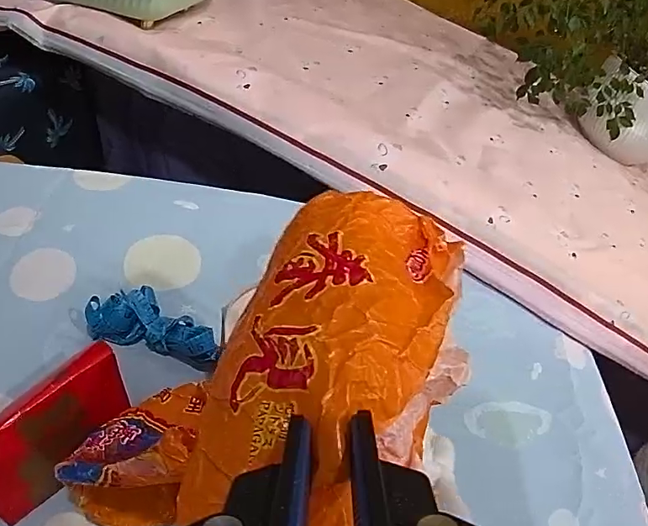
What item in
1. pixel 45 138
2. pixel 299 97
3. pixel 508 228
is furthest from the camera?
pixel 45 138

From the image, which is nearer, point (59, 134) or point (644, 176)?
point (59, 134)

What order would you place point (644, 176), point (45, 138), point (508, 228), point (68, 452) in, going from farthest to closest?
point (644, 176)
point (45, 138)
point (508, 228)
point (68, 452)

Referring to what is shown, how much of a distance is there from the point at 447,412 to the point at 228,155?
29.7cm

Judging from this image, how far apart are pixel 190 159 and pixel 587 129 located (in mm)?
573

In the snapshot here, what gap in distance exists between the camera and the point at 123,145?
2.277 ft

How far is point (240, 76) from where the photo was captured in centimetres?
45.8

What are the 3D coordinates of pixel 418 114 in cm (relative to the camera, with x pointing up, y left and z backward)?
(16.1, -10.1, -53.7)

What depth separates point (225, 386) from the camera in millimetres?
145

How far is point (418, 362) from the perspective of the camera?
0.461 feet

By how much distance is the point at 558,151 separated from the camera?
2.003ft

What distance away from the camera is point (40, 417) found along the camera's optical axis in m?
0.192

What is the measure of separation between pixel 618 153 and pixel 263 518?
0.764 m

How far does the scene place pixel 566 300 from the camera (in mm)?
400

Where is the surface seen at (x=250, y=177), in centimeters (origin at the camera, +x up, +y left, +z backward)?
(7.9, 6.7, -47.2)

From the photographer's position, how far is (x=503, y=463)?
29.7 cm

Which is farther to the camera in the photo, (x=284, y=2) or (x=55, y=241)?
(x=284, y=2)

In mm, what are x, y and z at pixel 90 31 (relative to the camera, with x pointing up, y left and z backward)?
(250, 248, -472)

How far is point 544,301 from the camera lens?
1.326 feet

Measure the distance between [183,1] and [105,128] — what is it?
0.240 m

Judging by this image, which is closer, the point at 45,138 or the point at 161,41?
the point at 161,41

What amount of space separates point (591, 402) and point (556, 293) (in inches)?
3.78

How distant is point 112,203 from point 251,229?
0.357 feet
